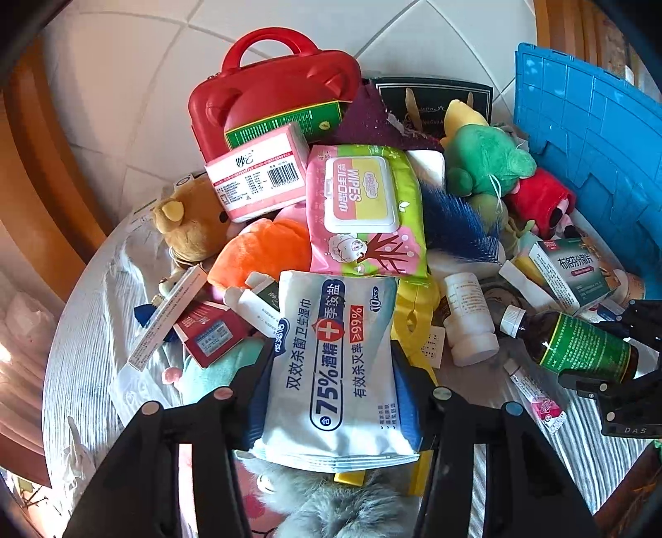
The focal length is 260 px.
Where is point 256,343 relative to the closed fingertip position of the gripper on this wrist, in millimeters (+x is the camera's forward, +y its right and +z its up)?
(41, -52, -10)

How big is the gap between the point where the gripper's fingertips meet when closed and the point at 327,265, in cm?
8.0

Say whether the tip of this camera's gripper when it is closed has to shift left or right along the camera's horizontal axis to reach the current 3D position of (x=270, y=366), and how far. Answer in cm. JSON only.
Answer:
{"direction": "left", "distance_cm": 2.4}

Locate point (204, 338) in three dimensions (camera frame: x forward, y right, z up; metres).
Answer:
(0.157, -0.086, -0.040)

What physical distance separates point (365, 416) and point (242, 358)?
0.106m

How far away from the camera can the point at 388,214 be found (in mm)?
206

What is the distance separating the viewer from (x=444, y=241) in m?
0.228

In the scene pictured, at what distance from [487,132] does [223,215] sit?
360 mm

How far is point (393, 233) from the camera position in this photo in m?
0.204

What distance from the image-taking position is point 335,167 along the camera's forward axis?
23.0 cm

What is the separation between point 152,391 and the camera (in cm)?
21.5

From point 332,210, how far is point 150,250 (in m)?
0.381

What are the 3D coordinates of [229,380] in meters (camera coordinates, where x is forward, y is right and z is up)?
(0.144, -0.064, -0.064)

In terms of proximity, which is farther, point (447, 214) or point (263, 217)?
point (263, 217)

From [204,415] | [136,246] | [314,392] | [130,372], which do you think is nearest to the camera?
[204,415]

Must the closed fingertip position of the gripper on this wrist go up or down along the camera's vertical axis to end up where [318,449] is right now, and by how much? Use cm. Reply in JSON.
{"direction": "down", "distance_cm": 2.4}

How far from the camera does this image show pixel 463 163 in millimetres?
271

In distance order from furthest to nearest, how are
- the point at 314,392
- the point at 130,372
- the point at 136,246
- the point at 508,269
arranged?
the point at 136,246 → the point at 130,372 → the point at 508,269 → the point at 314,392

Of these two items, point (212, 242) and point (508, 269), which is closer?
point (508, 269)

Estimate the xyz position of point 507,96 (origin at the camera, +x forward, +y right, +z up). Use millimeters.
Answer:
(531, 606, 625)

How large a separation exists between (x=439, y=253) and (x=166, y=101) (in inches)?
27.08

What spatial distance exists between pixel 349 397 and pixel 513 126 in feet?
3.347

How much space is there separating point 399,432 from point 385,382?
2.2 centimetres

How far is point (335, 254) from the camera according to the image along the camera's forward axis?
0.651ft

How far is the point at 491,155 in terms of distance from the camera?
0.797ft

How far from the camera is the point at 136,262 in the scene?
0.360m
